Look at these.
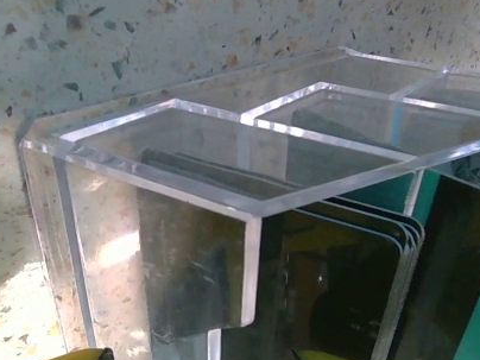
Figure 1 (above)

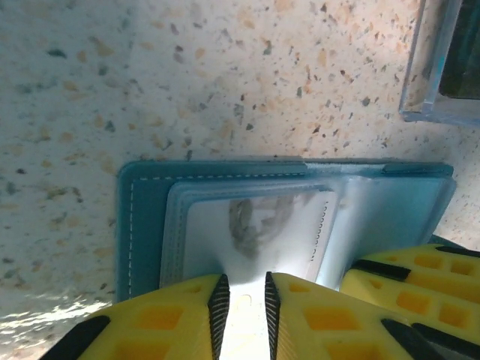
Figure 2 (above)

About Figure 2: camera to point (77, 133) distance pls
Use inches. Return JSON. {"value_in": 2.5}
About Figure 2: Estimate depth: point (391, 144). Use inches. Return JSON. {"value_in": 4.7}
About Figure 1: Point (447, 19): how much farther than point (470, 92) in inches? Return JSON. {"value_in": 2.1}
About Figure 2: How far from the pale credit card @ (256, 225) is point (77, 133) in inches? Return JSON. {"value_in": 2.2}
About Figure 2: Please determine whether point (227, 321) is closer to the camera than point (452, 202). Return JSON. {"value": true}
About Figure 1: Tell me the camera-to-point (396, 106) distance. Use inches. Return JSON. {"value_in": 4.3}
